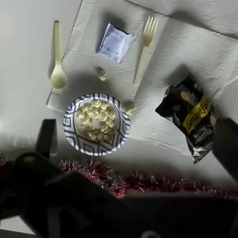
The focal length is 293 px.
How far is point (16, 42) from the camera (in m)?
0.648
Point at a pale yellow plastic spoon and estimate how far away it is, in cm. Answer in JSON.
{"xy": [58, 75], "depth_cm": 65.7}
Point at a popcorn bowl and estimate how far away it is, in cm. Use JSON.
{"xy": [71, 131], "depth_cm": 66.5}
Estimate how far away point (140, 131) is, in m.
0.685
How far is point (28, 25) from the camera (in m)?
0.633
